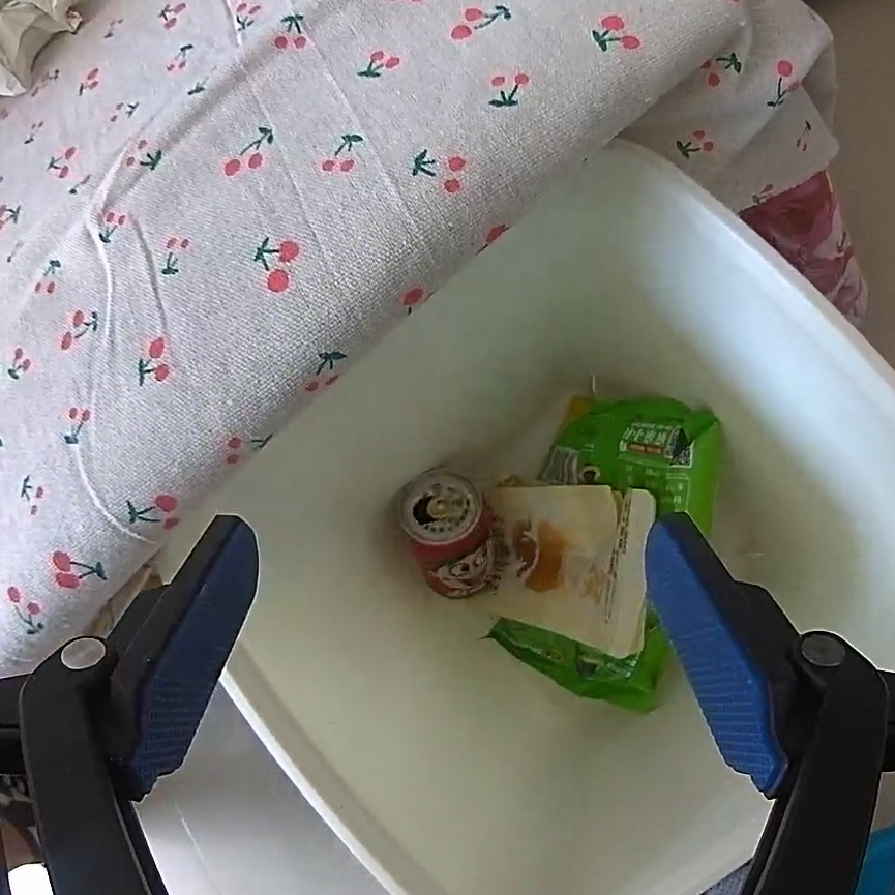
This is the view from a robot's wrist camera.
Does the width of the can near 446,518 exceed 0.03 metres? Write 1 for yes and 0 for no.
1
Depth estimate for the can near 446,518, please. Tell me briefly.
The depth at the can near 446,518 is 0.363 metres.
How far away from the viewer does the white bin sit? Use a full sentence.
Measured from the camera, the white bin is 0.234 metres away.
